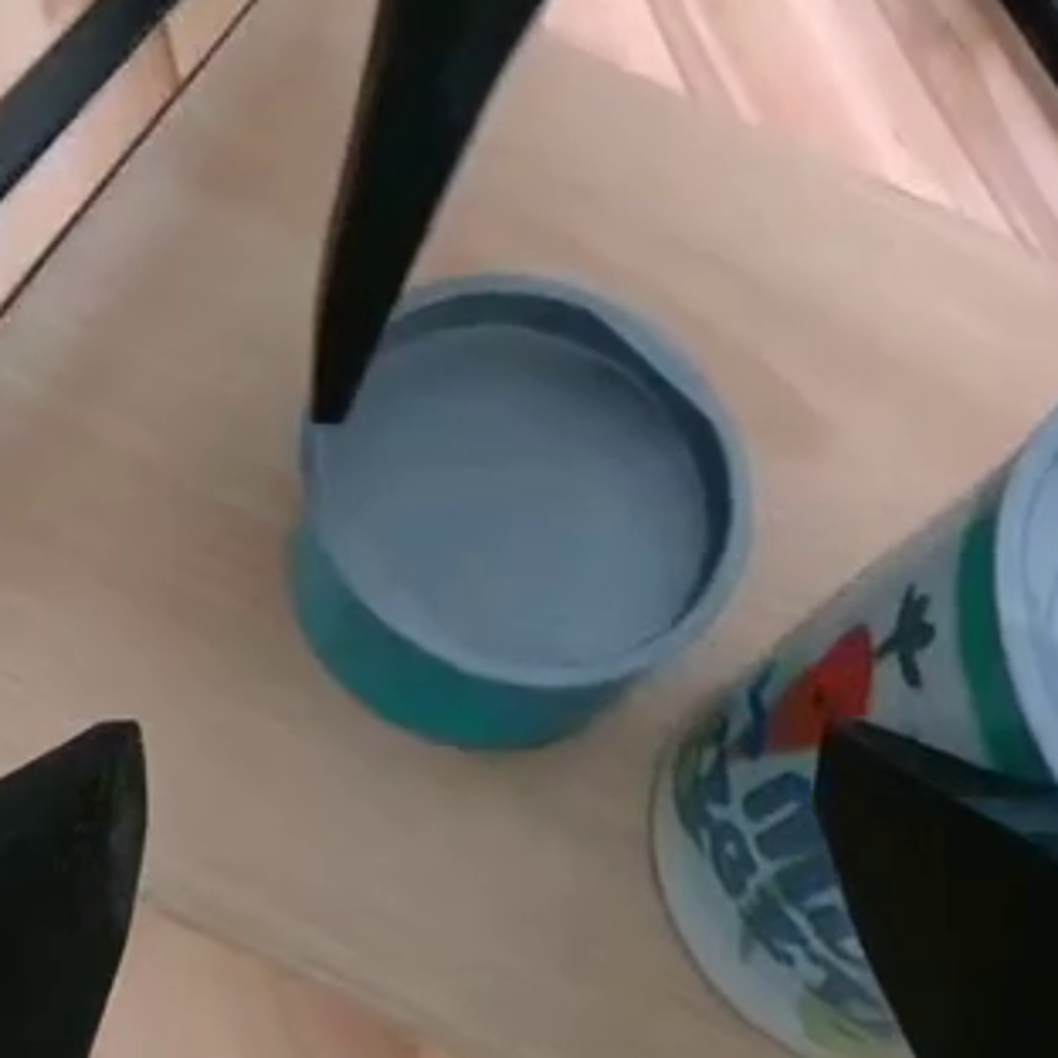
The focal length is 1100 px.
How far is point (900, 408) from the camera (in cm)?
21.0
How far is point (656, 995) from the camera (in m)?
0.159
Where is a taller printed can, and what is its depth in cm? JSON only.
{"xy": [785, 846], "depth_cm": 13.0}
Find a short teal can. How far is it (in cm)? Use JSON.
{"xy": [513, 513], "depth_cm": 16.1}
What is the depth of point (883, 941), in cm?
9.5
